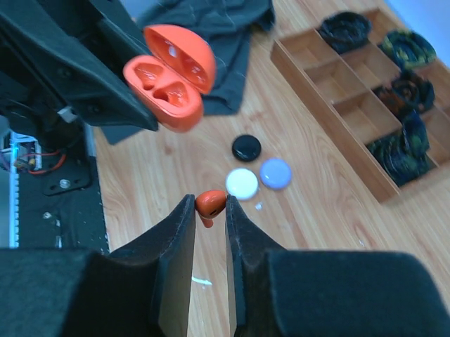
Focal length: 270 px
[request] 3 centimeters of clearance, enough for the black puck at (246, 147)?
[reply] no
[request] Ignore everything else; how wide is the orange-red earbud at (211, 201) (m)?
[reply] I'd put it at 0.014 meters.
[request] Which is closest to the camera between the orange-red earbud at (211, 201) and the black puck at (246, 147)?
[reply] The orange-red earbud is the nearer one.
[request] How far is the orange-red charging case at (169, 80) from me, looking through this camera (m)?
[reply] It's roughly 0.140 meters from the lens.
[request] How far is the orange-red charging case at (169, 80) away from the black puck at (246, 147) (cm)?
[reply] The distance is about 31.0 centimeters.
